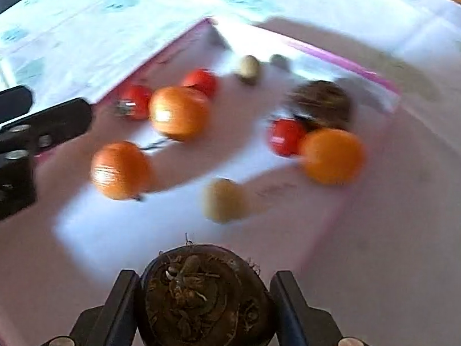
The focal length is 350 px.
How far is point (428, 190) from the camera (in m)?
0.207
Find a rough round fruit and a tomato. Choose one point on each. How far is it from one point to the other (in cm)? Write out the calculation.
Rough round fruit: pixel (178, 112), depth ≈ 22.8 cm
Tomato: pixel (286, 133), depth ≈ 21.8 cm
Gap across the image ≈ 7.1 cm
Depth gap = 22.8 − 21.8 = 1.0 cm
Straight-line distance = √(gap across the image² + depth gap²) = √(7.1² + 1.0²) = 7.2 cm
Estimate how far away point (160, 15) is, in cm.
36.9
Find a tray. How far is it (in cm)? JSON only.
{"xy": [52, 261], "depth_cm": 22.1}
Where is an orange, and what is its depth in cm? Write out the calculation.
Position in the image: (334, 156)
Edge pixels: (333, 128), (333, 184)
Apparent size = 184 − 128 = 56 px
Real size ≈ 3.4 cm
Depth = focal length × real size / apparent size = 350 × 3.4 / 56 = 21.2 cm
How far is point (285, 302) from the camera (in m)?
0.096
